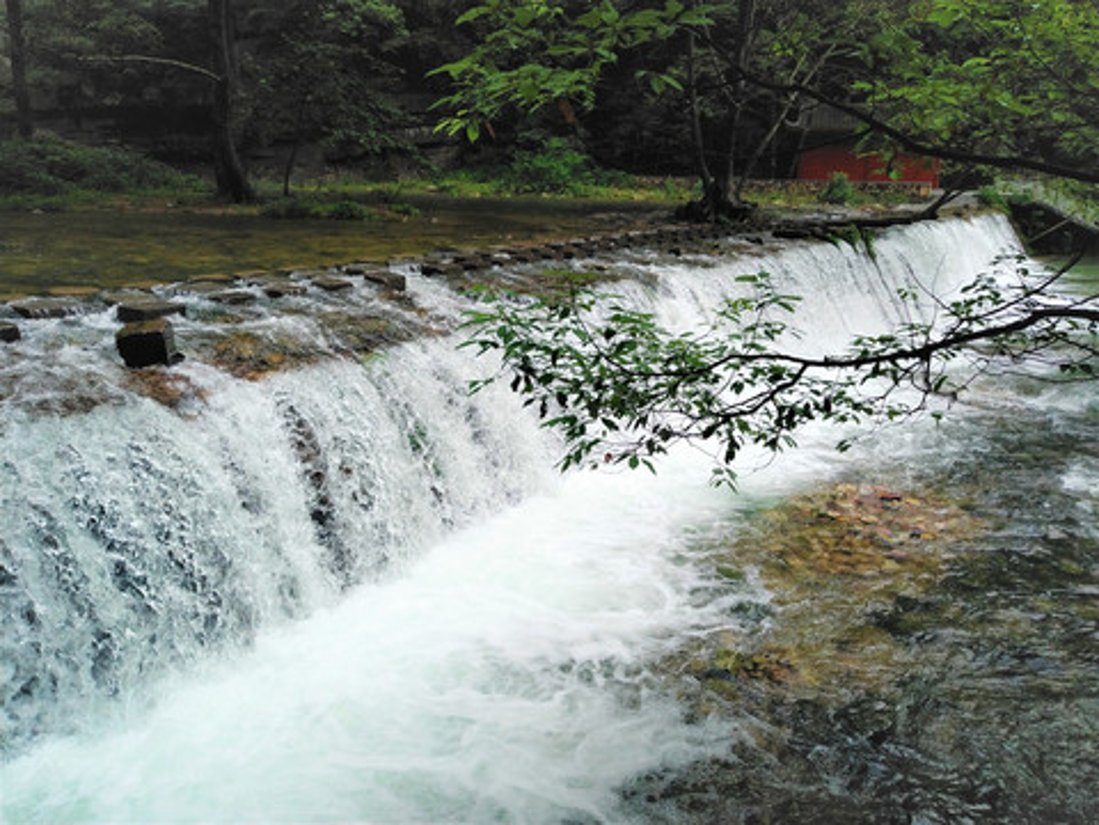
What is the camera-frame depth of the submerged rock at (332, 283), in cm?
680.1
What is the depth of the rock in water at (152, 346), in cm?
454.7
